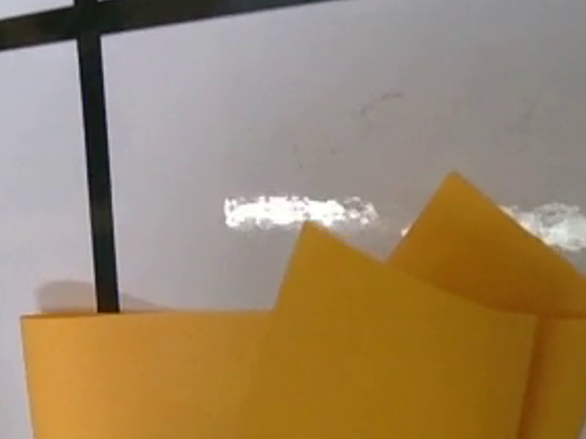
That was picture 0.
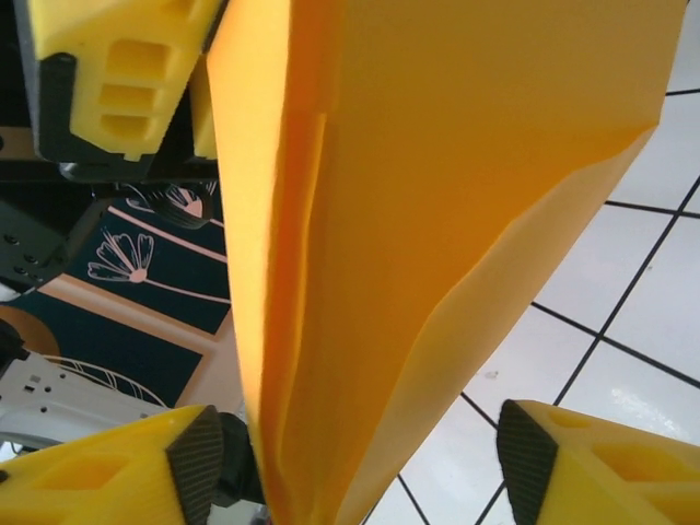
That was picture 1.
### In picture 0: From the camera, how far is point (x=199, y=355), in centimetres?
Roughly 9.2 cm from the viewpoint.

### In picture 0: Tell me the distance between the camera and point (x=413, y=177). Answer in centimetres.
Its depth is about 7.9 cm.

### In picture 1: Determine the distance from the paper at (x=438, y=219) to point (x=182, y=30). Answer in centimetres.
Estimated: 5.5 cm.

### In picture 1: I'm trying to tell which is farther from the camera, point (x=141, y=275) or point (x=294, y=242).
Point (x=141, y=275) lies farther out.

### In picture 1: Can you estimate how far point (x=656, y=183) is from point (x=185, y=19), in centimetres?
About 35.7 cm.

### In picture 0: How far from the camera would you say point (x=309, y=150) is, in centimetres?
Somewhere near 8.5 cm.

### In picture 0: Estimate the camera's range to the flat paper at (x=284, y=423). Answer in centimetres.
That's 8.6 cm.

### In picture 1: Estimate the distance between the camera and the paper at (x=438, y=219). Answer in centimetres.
Close to 6.6 cm.

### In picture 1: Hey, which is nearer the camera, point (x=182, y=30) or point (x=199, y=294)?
Point (x=182, y=30) is in front.

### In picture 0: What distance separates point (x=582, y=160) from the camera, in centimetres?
That's 7.1 cm.

